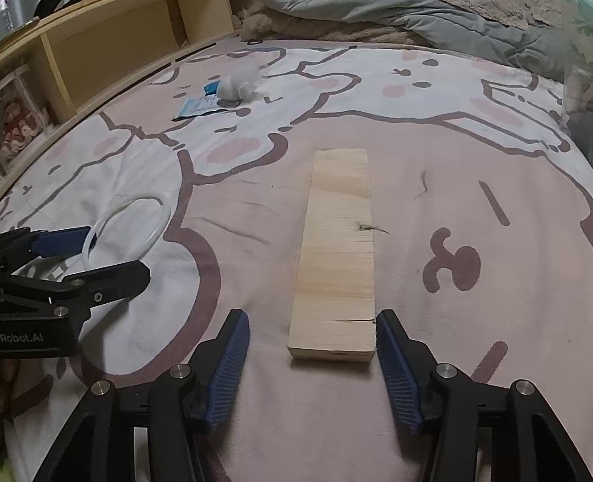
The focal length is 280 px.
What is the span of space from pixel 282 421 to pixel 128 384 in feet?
0.230

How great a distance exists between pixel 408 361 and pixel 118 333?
130 millimetres

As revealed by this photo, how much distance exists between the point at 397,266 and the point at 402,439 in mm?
73

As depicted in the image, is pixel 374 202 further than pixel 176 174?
No

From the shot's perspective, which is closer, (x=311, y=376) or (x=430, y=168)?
(x=311, y=376)

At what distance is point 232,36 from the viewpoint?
82.4cm

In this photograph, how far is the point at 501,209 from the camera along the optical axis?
13.1 centimetres

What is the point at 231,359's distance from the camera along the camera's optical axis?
90 mm

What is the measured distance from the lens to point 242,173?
7.65 inches

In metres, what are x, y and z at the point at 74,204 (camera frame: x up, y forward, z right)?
(0.037, 0.217, -0.222)

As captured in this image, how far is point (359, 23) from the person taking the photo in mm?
579

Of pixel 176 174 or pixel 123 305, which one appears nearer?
pixel 123 305

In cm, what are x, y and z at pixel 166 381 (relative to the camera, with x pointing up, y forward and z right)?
(-4.1, 7.0, -3.9)

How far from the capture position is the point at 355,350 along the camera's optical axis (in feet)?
0.293

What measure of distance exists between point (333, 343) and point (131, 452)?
0.076 m

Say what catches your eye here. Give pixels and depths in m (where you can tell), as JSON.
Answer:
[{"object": "flat wooden board", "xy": [336, 251], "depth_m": 0.119}, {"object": "wooden shelf", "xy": [94, 48]}]

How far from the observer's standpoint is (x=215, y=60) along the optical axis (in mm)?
480

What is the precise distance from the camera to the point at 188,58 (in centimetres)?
67.7
